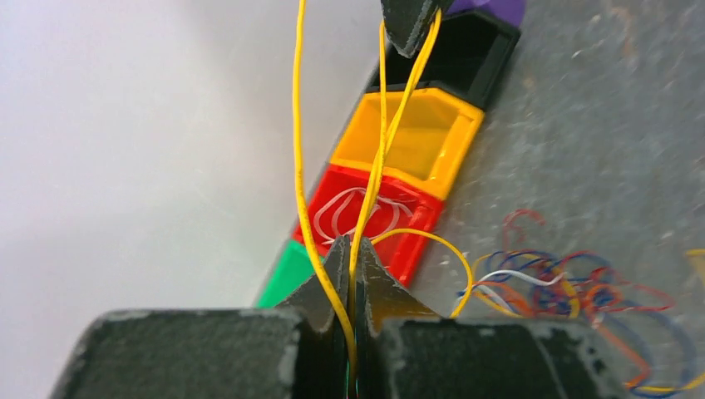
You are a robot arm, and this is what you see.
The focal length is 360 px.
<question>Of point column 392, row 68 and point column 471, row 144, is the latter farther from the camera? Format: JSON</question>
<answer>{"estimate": false}</answer>
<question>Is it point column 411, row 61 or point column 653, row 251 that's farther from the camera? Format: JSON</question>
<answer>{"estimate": "point column 411, row 61"}</answer>
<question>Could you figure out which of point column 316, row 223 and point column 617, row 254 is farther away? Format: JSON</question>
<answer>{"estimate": "point column 316, row 223"}</answer>
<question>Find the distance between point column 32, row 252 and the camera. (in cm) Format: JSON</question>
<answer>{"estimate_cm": 45.7}</answer>
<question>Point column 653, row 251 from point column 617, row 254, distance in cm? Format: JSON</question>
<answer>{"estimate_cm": 2.5}</answer>
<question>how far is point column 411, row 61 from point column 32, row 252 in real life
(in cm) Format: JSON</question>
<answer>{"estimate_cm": 59.3}</answer>
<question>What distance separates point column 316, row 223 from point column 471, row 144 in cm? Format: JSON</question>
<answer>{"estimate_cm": 23.4}</answer>
